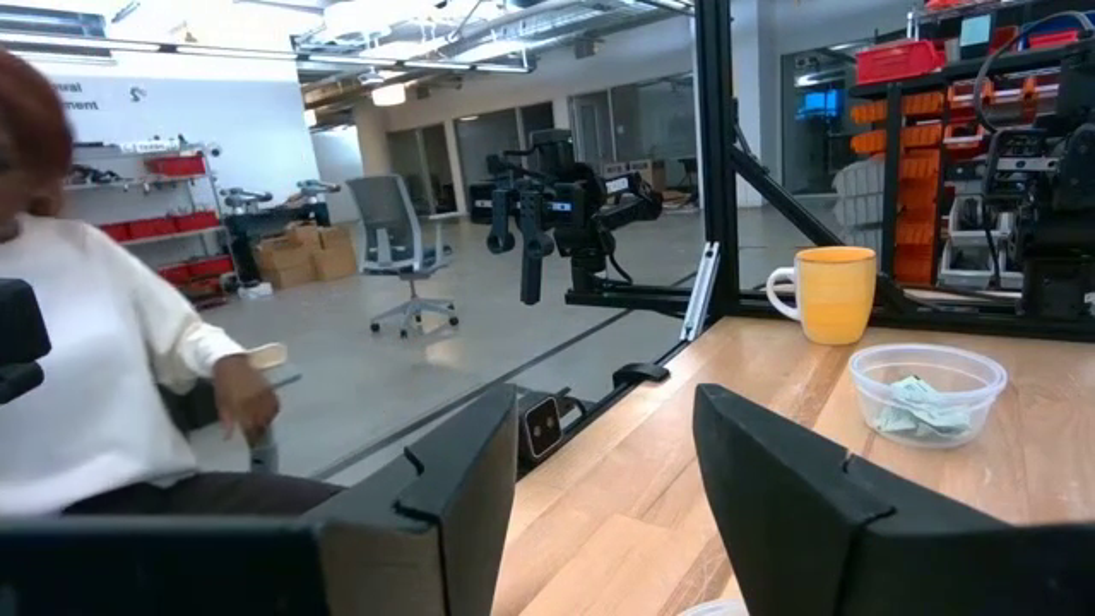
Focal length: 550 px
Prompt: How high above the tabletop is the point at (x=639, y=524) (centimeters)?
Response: It's 0.0 cm up.

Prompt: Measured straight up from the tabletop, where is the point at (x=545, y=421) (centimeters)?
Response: It's 3.4 cm up.

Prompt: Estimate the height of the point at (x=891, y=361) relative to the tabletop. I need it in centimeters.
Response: It's 4.0 cm up.

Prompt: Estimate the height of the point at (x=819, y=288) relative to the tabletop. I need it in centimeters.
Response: It's 6.9 cm up.

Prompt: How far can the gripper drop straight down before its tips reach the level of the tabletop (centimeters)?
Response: The tips are 21.0 cm up.

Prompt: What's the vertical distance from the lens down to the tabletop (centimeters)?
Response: It's 26.0 cm up.

